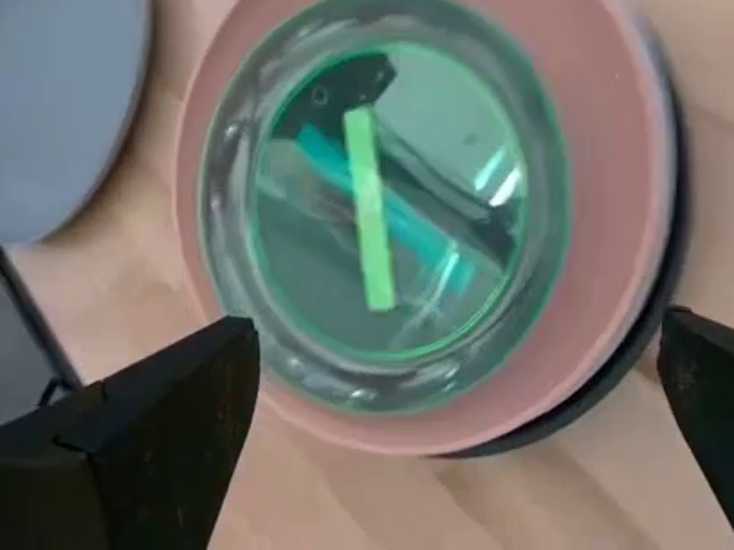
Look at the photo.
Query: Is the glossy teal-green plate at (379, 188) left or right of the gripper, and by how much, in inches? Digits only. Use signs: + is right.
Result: -0.9
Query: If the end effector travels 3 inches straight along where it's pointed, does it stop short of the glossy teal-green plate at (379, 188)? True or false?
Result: True.
